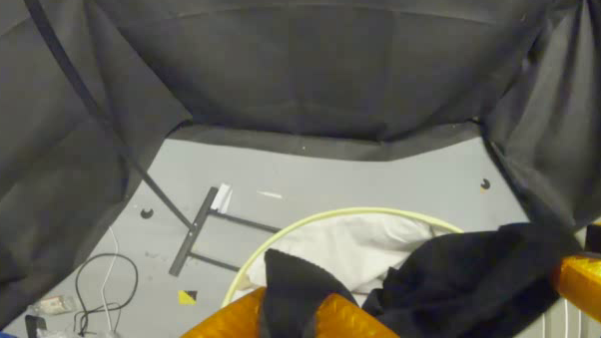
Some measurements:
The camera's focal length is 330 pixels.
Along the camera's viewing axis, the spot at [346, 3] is six hundred fifty-six millimetres out.
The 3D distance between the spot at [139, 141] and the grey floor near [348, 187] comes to eight hundred millimetres.
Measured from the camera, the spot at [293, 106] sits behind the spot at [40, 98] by three hundred forty millimetres.
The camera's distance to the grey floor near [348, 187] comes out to one thousand eighteen millimetres.
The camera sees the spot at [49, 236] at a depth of eight hundred thirty-four millimetres.
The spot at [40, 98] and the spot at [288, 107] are seven hundred seventy-three millimetres apart.
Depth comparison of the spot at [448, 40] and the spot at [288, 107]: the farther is the spot at [288, 107].
